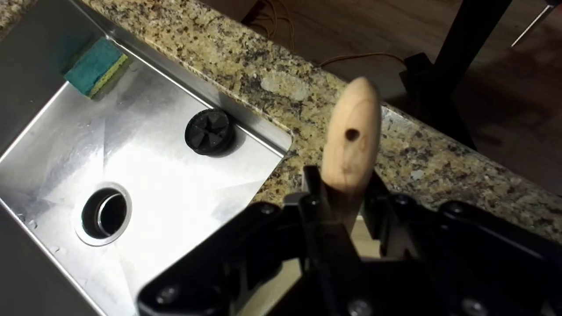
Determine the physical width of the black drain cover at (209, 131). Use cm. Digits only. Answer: 8.7
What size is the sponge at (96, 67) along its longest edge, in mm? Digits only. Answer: 110
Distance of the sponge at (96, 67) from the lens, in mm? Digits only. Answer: 629
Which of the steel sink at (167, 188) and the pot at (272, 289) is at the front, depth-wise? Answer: pot
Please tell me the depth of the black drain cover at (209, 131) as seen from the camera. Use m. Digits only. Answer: 0.545
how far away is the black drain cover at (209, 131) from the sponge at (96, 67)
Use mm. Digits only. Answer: 285
